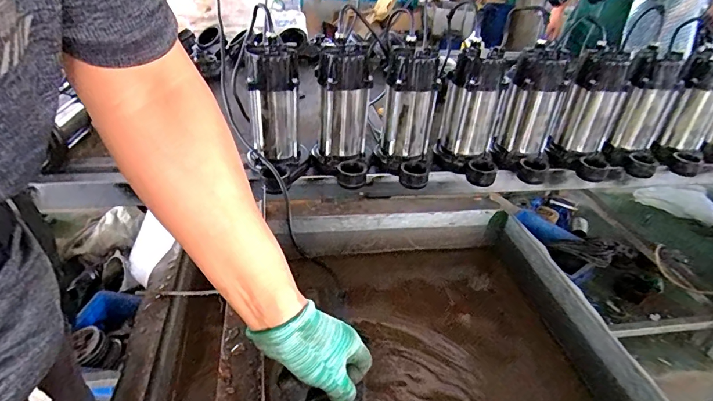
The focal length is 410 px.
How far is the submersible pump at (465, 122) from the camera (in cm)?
79.7
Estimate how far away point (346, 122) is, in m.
0.70
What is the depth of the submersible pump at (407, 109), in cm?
77.5
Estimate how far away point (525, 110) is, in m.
0.78
